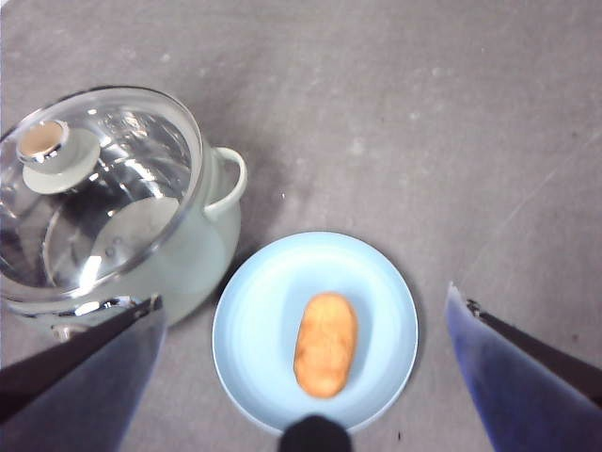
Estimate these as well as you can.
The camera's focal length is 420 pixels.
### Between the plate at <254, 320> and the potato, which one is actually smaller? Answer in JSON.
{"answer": "potato"}

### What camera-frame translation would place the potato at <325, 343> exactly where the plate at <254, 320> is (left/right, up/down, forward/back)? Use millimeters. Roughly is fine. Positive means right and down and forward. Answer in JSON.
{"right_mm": -71, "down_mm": -3, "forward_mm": 73}

